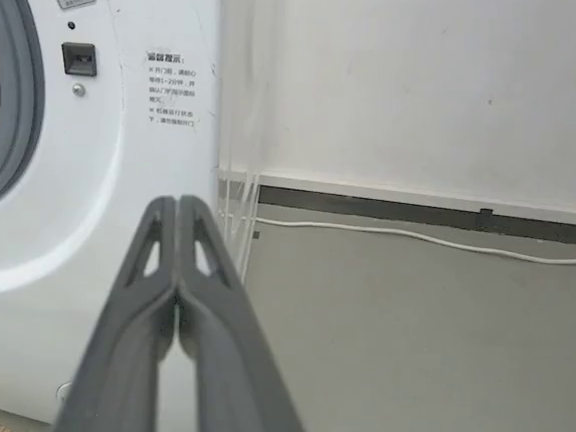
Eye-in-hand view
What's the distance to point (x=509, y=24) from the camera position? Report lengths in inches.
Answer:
30.4 in
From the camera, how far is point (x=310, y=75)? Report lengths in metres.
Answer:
0.827 m
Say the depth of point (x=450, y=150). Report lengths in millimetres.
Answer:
892 mm
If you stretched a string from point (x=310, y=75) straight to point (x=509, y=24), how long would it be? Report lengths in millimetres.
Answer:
283 mm
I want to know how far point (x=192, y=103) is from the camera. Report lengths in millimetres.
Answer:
292 mm
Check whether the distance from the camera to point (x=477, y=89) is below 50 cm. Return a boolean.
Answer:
false
